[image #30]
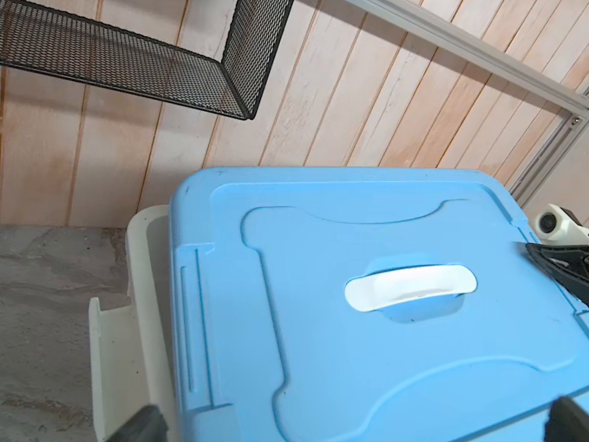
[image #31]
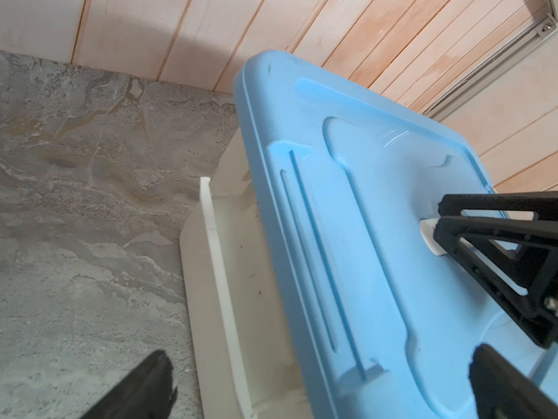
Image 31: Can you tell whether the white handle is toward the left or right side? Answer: Right.
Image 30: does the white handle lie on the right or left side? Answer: Right.
